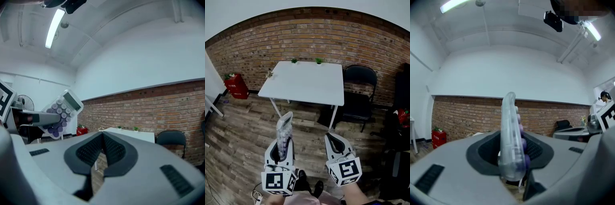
the point at x=460, y=101 depth from viewpoint:
104.4 cm.
the point at x=467, y=95/the point at x=524, y=65 farther from lens:
The point at x=524, y=65.
estimated depth of the point at x=520, y=110:
114.7 cm.
viewer distance to the point at x=525, y=127:
108.4 cm.
